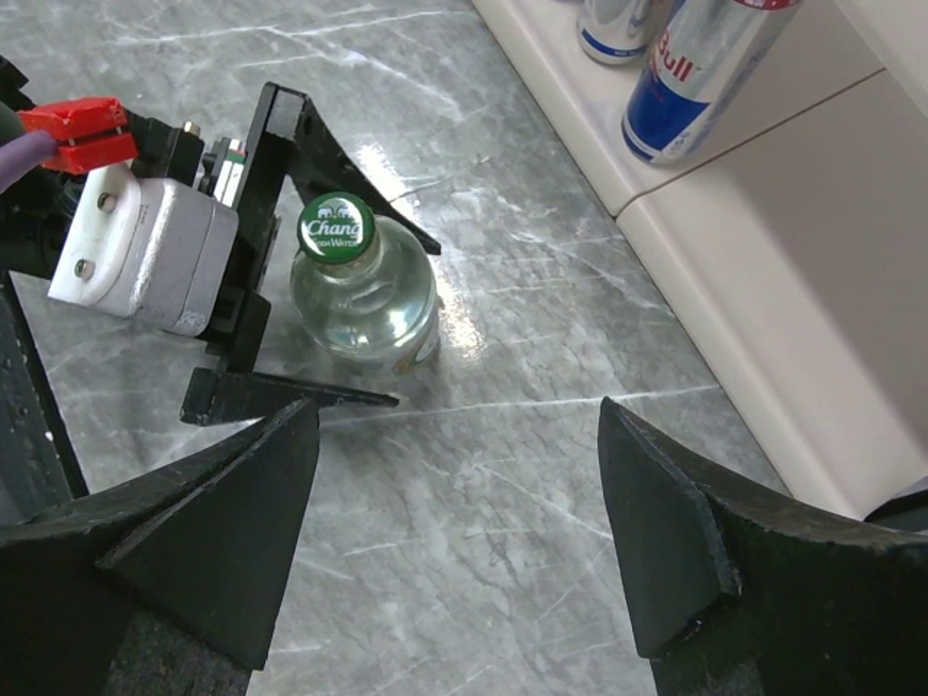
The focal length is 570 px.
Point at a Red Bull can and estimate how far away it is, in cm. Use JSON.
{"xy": [714, 44], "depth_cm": 26.8}
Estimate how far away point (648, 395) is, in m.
0.359
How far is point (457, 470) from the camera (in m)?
0.344
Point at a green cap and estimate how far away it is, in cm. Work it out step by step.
Pixel: (337, 224)
Opposite edges: (297, 227), (374, 227)
Apparent size = 374 - 297 = 77 px
Physical size: about 2.6 cm
Distance = focal length * physical size / apparent size = 570 * 2.6 / 77 = 19.2 cm
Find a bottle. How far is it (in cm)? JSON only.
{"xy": [363, 276], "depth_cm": 21.2}
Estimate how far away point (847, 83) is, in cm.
38.7
